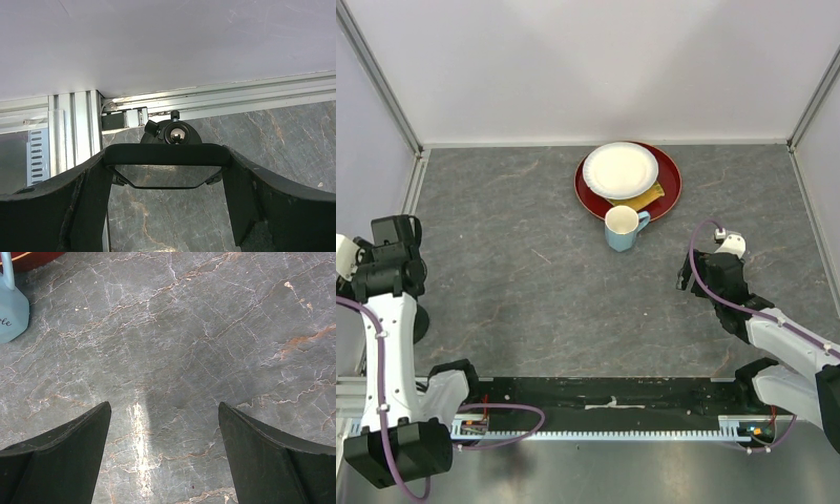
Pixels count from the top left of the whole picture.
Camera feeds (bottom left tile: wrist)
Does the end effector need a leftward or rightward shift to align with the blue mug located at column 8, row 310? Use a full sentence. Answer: To grasp the blue mug located at column 8, row 310, the jaws have to slide left.
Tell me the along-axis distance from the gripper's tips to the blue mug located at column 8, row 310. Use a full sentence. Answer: The approach-axis offset between the TCP and the blue mug located at column 8, row 310 is 0.093 m.
